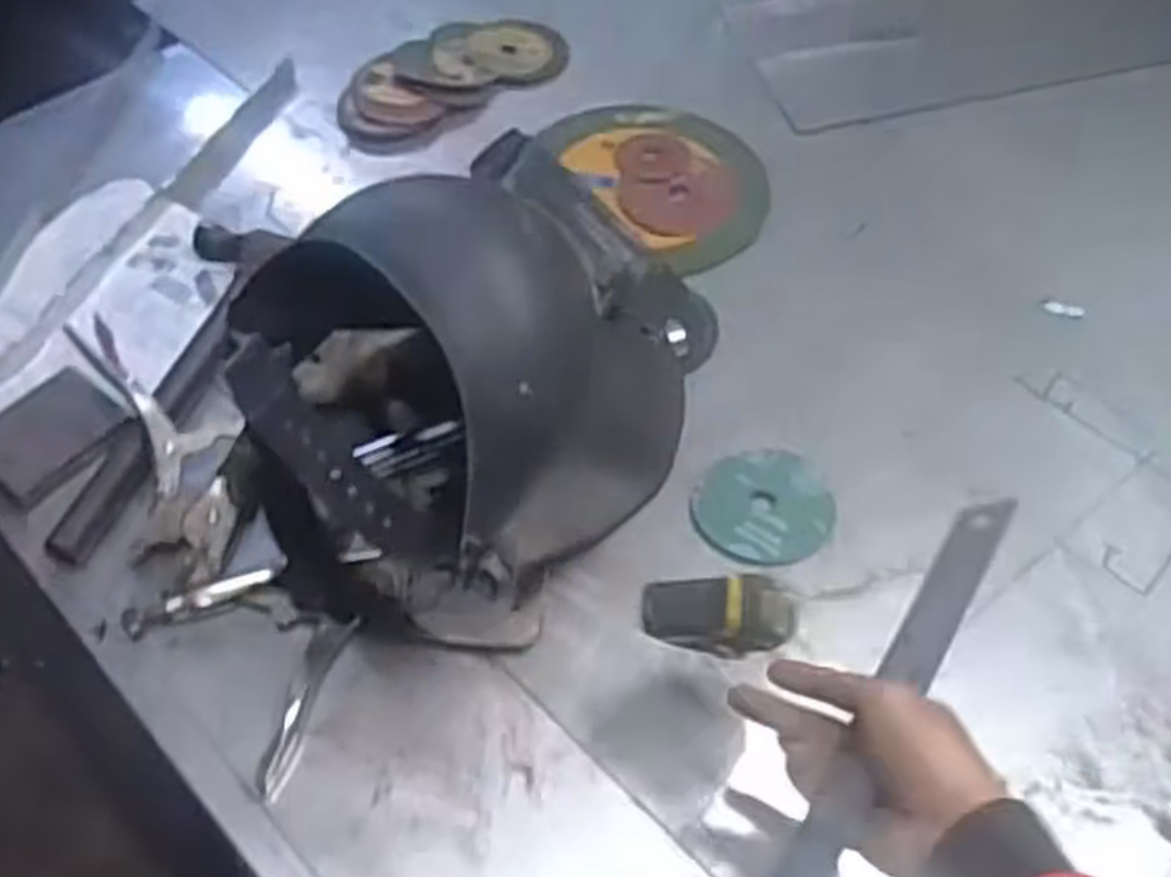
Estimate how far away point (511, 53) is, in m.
1.051
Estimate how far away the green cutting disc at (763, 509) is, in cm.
78.5
